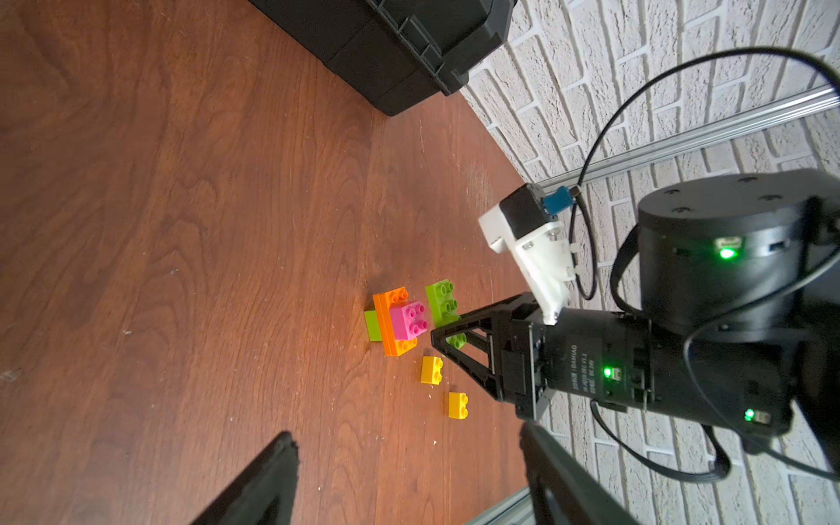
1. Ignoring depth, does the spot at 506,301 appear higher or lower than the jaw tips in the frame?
higher
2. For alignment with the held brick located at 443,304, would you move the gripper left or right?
right
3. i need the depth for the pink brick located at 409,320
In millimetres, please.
~304 millimeters
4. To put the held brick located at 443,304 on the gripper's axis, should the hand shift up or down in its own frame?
down
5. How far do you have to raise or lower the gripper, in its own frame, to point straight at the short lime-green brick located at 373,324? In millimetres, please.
down by 107 millimeters
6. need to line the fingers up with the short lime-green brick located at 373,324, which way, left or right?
left
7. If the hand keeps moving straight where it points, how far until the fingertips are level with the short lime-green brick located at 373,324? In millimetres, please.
~201 millimeters
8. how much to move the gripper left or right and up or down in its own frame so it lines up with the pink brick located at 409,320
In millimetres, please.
left by 5 millimeters; down by 92 millimeters
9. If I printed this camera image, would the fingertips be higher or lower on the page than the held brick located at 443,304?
lower
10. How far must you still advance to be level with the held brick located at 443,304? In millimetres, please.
~192 millimeters
